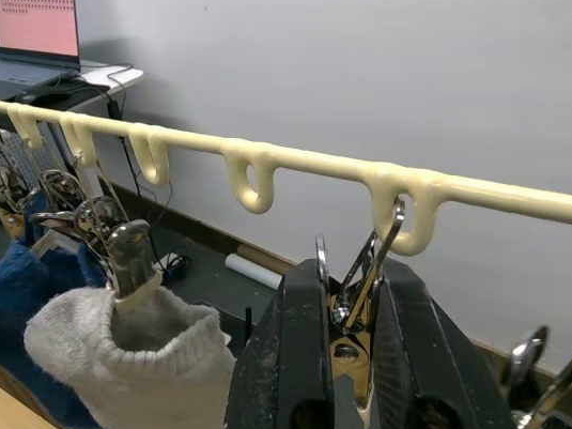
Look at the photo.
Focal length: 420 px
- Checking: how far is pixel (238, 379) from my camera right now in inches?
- Estimated at 3 inches.
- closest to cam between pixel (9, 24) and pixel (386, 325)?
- It looks like pixel (386, 325) is nearer.
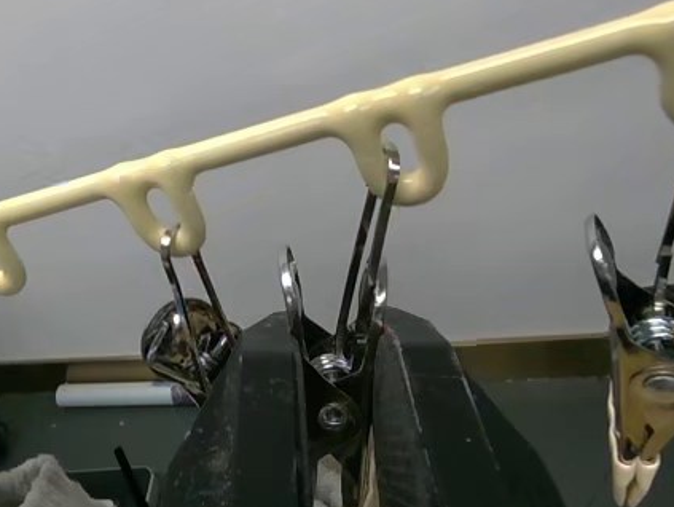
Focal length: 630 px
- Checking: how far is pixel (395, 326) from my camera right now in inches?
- Estimated at 4 inches.
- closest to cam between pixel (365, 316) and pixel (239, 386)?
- It looks like pixel (239, 386) is nearer.
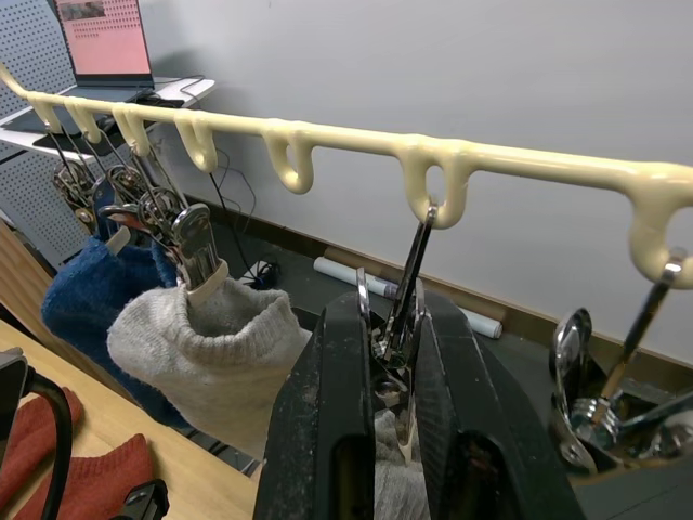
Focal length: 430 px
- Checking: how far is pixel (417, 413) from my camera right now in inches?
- Estimated at 3 inches.
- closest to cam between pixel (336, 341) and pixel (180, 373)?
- It looks like pixel (336, 341) is nearer.
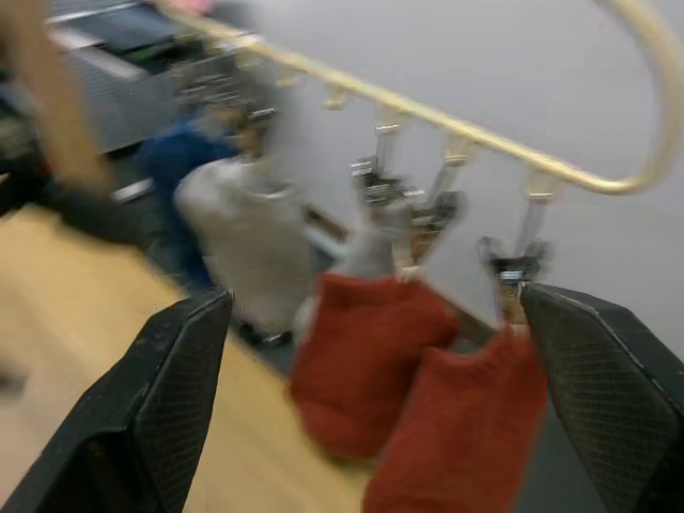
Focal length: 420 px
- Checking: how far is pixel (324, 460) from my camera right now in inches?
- Estimated at 12 inches.
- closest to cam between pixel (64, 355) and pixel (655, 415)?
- It looks like pixel (655, 415) is nearer.
